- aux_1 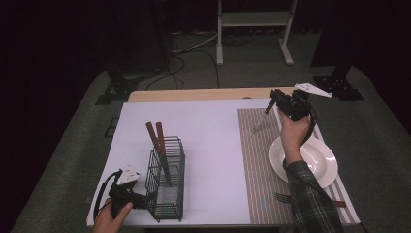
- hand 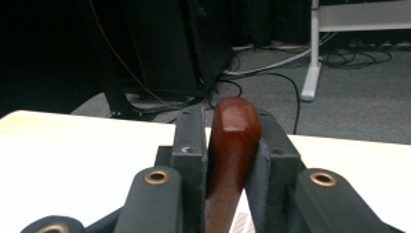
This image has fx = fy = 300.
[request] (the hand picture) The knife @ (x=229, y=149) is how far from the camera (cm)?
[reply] 8
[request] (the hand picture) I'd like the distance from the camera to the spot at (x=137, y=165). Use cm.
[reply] 37
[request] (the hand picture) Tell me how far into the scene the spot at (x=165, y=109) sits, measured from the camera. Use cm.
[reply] 172
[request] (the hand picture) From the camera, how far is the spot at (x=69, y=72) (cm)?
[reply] 145
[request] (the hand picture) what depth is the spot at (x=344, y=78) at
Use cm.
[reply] 178
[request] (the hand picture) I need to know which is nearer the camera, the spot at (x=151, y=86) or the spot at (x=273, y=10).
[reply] spot at (x=151, y=86)
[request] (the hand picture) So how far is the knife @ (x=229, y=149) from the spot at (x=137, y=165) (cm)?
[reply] 31
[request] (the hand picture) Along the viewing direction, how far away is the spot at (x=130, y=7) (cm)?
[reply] 141
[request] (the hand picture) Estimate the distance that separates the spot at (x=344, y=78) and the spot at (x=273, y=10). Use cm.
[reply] 71
